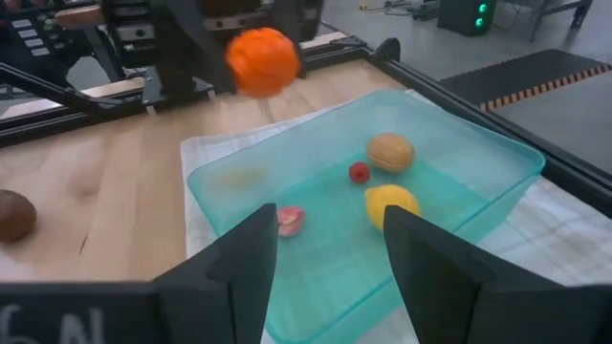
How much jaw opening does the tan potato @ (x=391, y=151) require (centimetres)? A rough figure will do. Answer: Approx. 5 centimetres.
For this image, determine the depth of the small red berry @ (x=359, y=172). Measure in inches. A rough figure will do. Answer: Approx. 13 inches.
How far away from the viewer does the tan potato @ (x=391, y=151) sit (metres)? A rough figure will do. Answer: Approx. 0.33 metres.
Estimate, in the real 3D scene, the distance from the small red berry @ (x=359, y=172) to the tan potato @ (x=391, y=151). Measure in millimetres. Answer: Approx. 41 millimetres.
